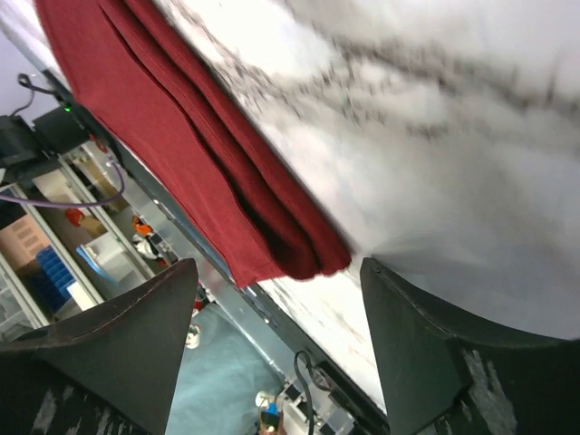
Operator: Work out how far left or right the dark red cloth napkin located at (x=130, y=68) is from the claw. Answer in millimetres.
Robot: Left: 81 mm
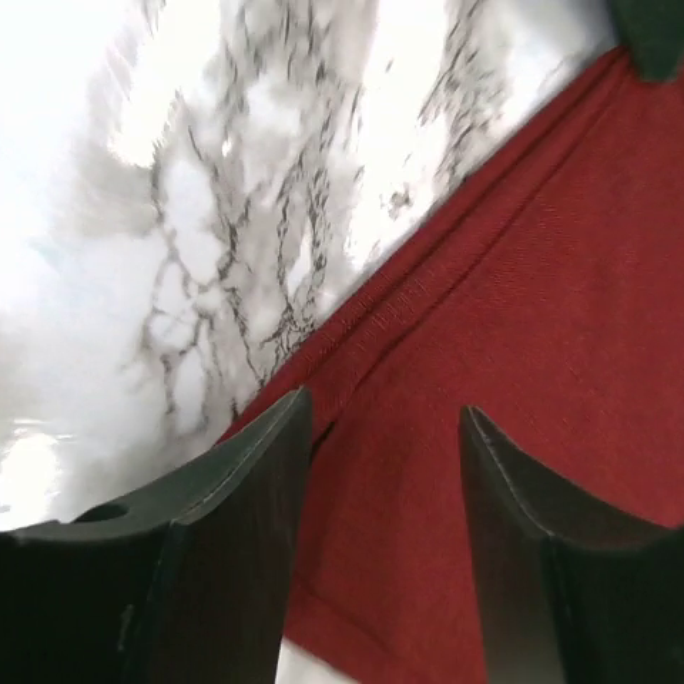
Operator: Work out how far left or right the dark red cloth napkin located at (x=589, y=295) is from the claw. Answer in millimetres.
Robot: Right: 77 mm
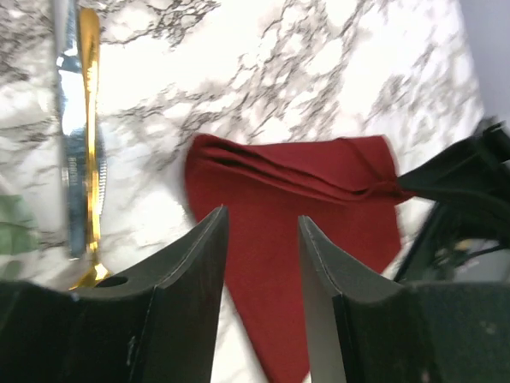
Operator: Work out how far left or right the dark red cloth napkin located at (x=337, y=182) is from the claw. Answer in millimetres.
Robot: Right: 70 mm
